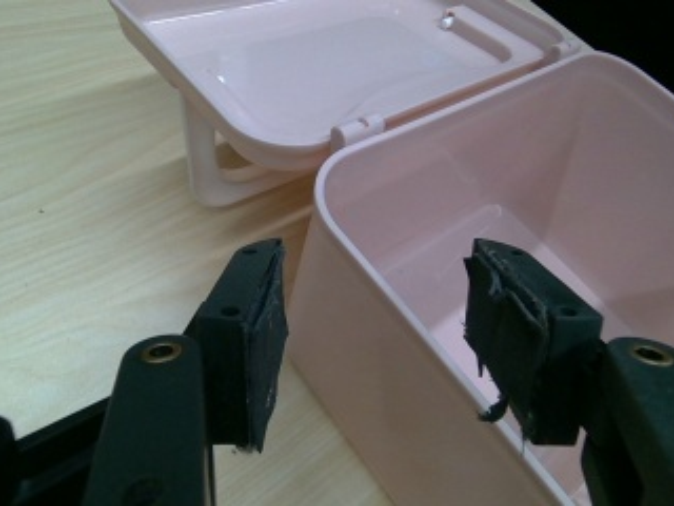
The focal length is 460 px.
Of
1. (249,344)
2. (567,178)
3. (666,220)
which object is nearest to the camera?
(249,344)

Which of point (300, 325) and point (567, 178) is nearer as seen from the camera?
point (300, 325)

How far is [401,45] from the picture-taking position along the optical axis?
277 mm

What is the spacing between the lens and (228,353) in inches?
2.97

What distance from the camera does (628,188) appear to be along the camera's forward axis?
271 mm

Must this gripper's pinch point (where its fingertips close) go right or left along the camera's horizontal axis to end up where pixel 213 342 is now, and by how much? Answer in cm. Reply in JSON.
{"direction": "left", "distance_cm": 3.0}

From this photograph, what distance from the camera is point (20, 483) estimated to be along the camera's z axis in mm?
61

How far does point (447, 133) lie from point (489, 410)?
5.13 inches

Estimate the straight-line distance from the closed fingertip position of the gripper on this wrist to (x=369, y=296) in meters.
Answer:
0.031

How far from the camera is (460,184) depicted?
27.3 cm

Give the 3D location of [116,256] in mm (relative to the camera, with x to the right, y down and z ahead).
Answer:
(-124, 2, 258)

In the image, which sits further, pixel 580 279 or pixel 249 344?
pixel 580 279

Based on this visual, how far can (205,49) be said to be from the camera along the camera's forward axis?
9.18 inches

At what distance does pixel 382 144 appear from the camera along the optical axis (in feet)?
0.567

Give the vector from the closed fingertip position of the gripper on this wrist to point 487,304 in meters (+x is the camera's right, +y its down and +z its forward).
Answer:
(0.022, 0.003, -0.017)

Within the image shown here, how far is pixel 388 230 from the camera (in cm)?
25.9

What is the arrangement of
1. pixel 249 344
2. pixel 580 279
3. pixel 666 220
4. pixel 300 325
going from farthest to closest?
pixel 580 279, pixel 666 220, pixel 300 325, pixel 249 344

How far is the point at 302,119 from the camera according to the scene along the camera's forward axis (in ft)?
0.700

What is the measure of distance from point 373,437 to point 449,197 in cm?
15.1

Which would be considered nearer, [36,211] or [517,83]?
[517,83]

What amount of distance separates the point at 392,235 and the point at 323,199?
0.127 m

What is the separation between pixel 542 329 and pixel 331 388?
15.1cm

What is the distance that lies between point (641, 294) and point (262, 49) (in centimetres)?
27.4

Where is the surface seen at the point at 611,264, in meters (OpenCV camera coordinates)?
(0.181, 0.008, 0.299)

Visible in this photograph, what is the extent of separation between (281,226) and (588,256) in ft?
0.685

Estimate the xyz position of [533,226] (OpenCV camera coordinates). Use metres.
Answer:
(0.144, -0.019, 0.334)

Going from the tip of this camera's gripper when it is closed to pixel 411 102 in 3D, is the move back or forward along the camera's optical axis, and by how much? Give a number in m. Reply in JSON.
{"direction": "forward", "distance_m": 0.089}
